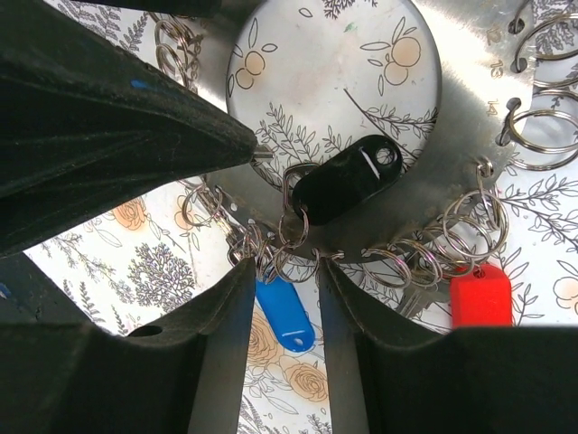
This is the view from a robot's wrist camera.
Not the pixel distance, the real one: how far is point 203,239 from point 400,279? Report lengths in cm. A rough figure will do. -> Roughly 10 centimeters.
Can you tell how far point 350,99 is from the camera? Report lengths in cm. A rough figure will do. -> 14 centimeters, roughly.
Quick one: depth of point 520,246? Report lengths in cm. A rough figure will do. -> I'd say 13 centimeters.
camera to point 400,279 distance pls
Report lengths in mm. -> 156 millimeters.
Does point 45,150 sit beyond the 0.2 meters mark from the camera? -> no
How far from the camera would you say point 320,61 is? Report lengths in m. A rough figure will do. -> 0.14 meters or so.
